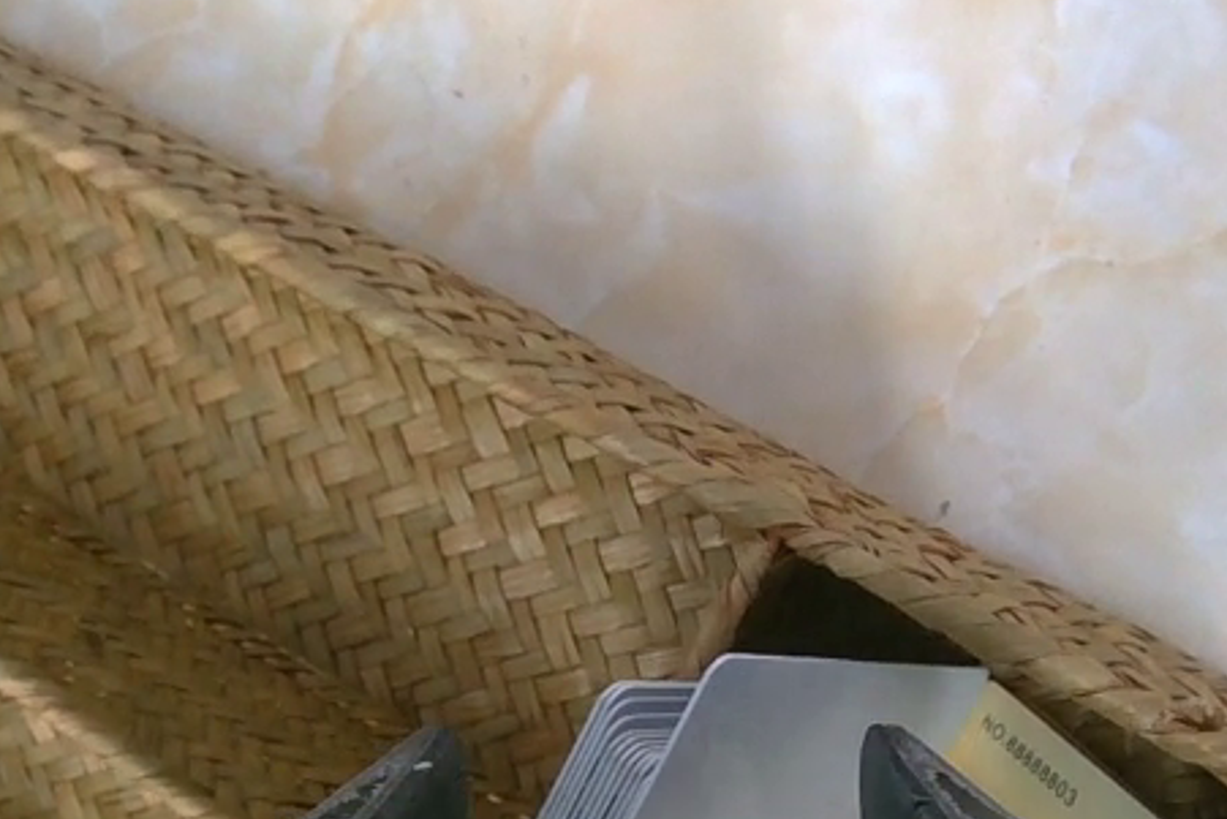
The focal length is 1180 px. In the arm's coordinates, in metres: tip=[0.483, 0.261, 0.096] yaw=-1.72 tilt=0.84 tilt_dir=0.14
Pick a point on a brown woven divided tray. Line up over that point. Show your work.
Brown woven divided tray: at (80, 493)
Going straight down, the gripper lands at: (663, 746)
Offset right in the image ≈ -0.155 m
Offset up in the image ≈ 0.032 m
Image right, in the arm's axes = (cos(yaw), sin(yaw)) = (cos(-1.72), sin(-1.72)) = (-0.149, -0.989)
Image up, in the arm's axes = (-sin(yaw), cos(yaw)) = (0.989, -0.149)
Move = offset right × image right + offset up × image up = -0.155 × (-0.149, -0.989) + 0.032 × (0.989, -0.149) = (0.055, 0.149) m
Target = tip + move = (0.483, 0.261) + (0.055, 0.149) = (0.538, 0.410) m
Distance to move = √(0.055² + 0.149²) = 0.159 m
Lined up to begin with (within 0.02 m)? 0.159 ≥ 0.02, so no
